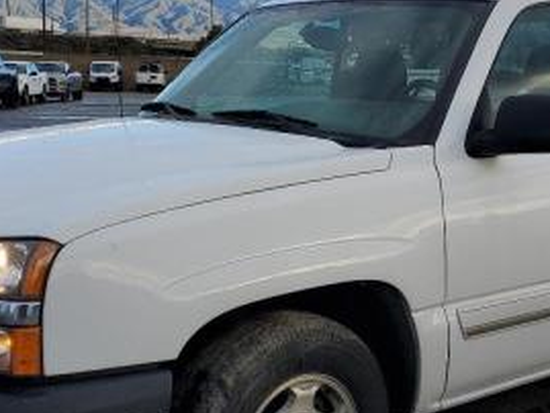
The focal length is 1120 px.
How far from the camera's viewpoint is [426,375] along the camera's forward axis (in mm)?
3552

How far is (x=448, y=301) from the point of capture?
11.7ft

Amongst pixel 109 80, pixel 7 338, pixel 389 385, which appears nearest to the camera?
pixel 7 338

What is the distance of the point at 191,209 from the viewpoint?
9.83 ft

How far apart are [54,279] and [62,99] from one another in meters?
47.2

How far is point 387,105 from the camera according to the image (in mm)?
3776

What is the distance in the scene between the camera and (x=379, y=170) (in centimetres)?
340

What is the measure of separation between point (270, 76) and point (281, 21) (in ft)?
1.38

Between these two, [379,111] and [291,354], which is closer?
[291,354]

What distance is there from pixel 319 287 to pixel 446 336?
0.55 meters

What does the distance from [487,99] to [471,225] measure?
0.46m

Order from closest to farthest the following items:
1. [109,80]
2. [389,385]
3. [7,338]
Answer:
[7,338] < [389,385] < [109,80]

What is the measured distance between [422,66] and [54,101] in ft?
151

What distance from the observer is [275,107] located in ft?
13.3

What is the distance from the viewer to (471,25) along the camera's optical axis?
3.90 m

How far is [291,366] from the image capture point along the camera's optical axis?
3.15m

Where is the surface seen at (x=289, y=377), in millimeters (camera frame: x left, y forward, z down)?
(-41, 3163, 485)

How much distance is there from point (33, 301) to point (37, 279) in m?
0.06

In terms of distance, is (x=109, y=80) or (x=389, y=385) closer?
(x=389, y=385)

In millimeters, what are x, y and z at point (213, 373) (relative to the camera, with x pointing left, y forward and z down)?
(166, 3036, 452)

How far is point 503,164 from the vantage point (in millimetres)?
3689

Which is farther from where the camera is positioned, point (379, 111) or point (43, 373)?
point (379, 111)

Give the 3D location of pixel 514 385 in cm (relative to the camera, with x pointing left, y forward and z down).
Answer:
(-85, 393, 64)
